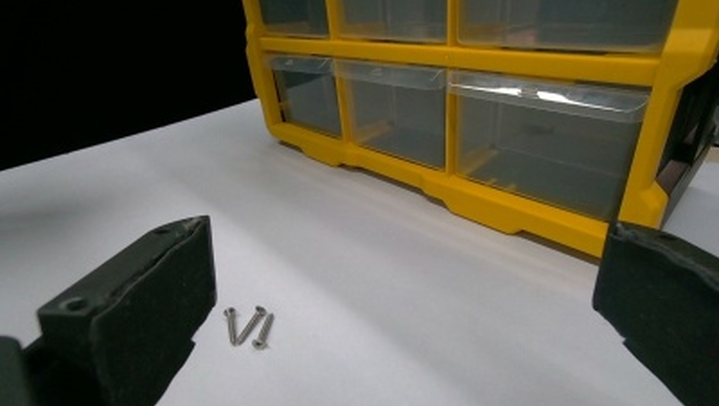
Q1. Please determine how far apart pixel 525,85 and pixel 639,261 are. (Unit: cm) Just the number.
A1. 17.0

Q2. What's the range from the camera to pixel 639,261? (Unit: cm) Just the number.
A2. 7.7

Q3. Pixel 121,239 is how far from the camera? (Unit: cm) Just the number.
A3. 32.3

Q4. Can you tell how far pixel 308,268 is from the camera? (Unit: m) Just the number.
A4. 0.264

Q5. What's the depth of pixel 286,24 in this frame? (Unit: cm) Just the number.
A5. 38.2

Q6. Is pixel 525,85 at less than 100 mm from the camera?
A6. No.

